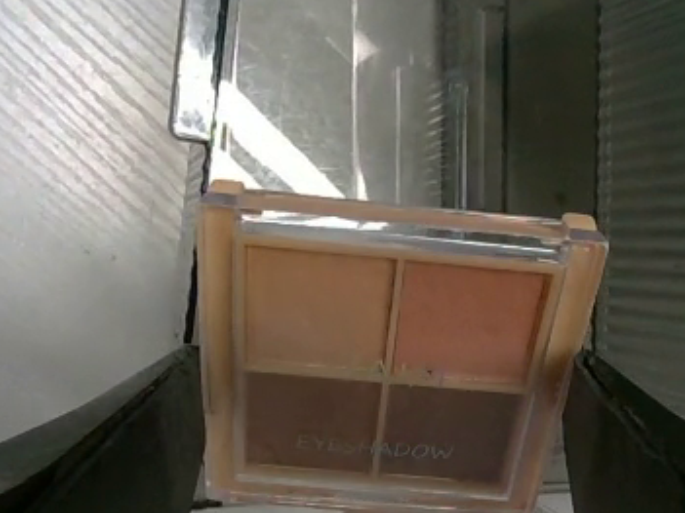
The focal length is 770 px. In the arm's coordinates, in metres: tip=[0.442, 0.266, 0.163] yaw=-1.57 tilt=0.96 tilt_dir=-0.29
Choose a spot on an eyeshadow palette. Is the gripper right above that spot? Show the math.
Eyeshadow palette: at (389, 359)
Going straight down, the gripper lands at: (385, 367)
Offset right in the image ≈ -0.003 m
Offset up in the image ≈ 0.002 m
Image right, in the arm's axes = (cos(yaw), sin(yaw)) = (cos(-1.57), sin(-1.57)) = (0.001, -1.000)
Image up, in the arm's axes = (-sin(yaw), cos(yaw)) = (1.000, 0.001)
Move = offset right × image right + offset up × image up = -0.003 × (0.001, -1.000) + 0.002 × (1.000, 0.001) = (0.002, 0.003) m
Goal = tip + move = (0.442, 0.266) + (0.002, 0.003) = (0.444, 0.269) m
Length of the move = √(0.002² + 0.003²) = 0.004 m
Lined up (within 0.02 m)? 0.004 < 0.02, so yes
